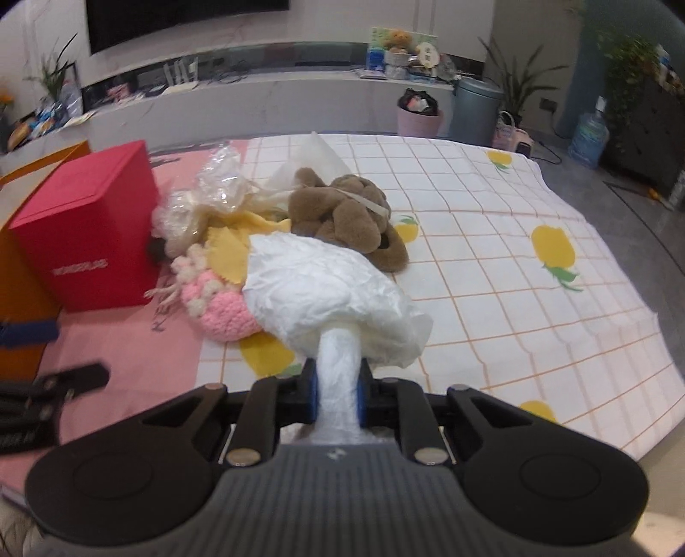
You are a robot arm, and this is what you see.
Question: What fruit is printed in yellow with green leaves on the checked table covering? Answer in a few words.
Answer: Lemons

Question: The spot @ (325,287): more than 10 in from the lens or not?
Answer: No

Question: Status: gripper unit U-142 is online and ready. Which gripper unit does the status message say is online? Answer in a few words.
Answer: Unit U-142

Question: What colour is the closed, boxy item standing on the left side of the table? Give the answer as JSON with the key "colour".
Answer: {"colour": "red"}

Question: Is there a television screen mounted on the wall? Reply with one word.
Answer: Yes

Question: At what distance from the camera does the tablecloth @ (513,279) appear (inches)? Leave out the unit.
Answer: 11.8

